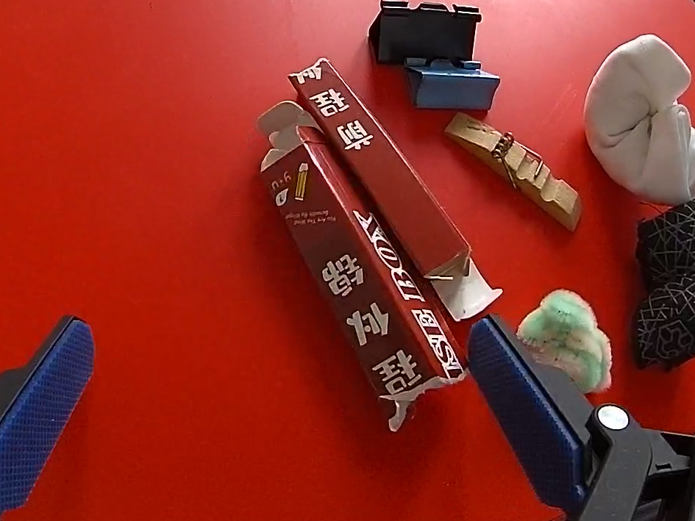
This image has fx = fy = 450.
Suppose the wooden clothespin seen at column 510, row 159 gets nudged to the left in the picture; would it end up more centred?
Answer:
Yes.
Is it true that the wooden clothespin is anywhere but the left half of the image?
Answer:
Yes.
